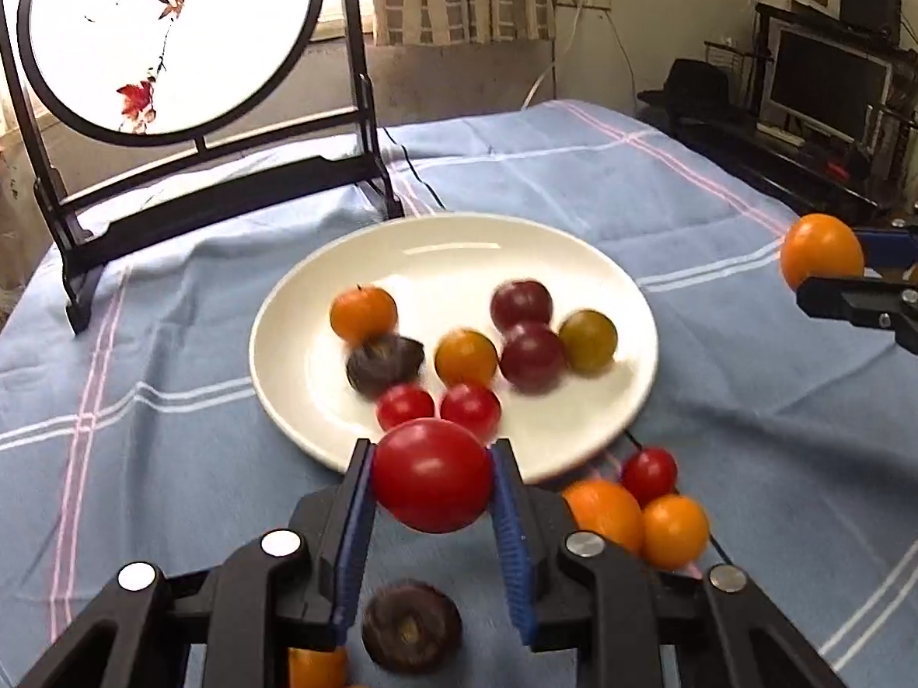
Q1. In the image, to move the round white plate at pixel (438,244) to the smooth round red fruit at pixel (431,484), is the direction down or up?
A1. down

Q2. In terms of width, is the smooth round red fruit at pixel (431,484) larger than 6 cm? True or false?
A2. False

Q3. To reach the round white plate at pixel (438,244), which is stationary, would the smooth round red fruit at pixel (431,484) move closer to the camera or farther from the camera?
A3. farther

